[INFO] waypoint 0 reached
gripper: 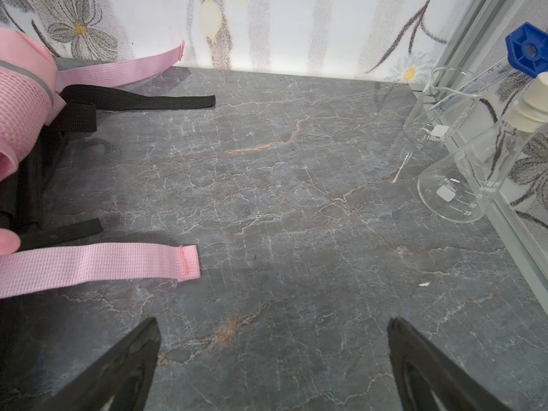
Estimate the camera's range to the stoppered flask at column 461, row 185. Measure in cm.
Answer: 25.2
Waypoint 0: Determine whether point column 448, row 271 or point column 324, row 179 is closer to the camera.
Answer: point column 448, row 271
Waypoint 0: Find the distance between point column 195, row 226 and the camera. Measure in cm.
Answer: 20.9
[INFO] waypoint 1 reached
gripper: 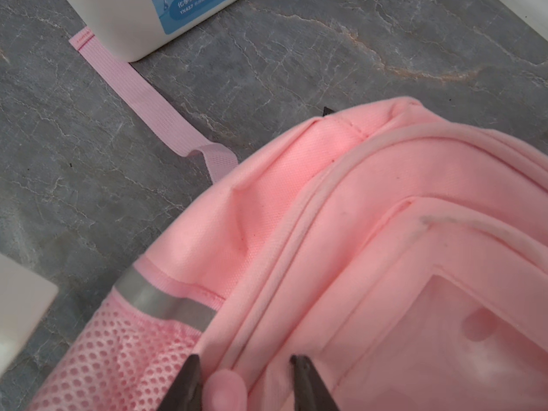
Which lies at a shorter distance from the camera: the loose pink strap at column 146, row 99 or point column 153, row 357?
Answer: point column 153, row 357
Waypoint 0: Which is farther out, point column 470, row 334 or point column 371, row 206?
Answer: point column 371, row 206
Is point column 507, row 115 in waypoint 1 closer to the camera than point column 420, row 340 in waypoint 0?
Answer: No.
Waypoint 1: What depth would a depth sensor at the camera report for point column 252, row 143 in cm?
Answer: 23.9
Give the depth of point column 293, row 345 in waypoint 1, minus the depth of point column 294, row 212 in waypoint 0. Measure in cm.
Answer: -11.7
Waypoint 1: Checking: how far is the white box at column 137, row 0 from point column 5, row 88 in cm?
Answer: 15.6
